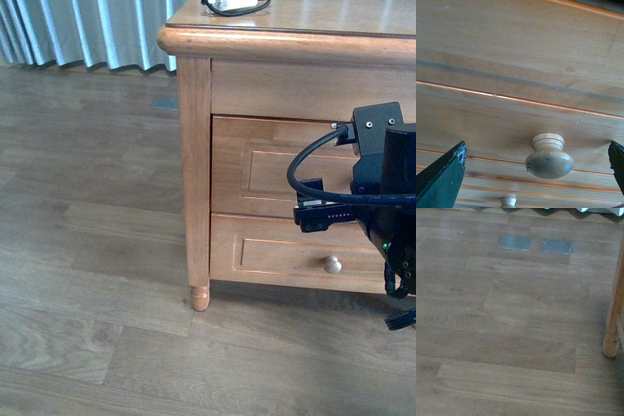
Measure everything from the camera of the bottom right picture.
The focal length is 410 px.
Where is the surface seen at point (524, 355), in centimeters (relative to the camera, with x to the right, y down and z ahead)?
(1.1, 10.8, 101.4)

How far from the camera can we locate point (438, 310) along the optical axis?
1193 millimetres

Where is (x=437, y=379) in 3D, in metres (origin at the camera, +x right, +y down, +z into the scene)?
(-0.187, 0.155, 0.924)

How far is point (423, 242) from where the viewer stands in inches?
65.40

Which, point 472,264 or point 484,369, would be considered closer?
point 484,369

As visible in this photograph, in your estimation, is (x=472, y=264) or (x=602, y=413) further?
(x=472, y=264)

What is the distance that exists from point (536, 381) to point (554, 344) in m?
0.160

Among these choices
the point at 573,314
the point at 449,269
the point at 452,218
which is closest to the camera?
the point at 573,314

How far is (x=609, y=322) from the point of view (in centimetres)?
97.3

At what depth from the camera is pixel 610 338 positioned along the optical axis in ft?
3.234

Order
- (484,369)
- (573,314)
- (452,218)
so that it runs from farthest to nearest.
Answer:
(452,218) > (573,314) > (484,369)

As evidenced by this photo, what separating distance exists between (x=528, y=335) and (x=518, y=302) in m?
0.182

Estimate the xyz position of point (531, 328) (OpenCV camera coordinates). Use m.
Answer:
(0.032, 0.047, 1.118)

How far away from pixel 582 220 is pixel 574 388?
1.194 meters

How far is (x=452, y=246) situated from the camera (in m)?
1.624

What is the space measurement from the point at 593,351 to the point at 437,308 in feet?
1.570

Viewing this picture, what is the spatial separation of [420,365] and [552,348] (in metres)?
0.330

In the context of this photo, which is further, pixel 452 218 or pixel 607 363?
pixel 452 218

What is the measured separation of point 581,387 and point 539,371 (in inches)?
4.17

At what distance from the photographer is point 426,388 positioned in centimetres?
89.5

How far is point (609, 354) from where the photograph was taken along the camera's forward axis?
101.0 centimetres

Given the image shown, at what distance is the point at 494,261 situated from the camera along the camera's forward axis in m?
1.504

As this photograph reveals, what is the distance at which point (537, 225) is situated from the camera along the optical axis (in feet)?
6.085
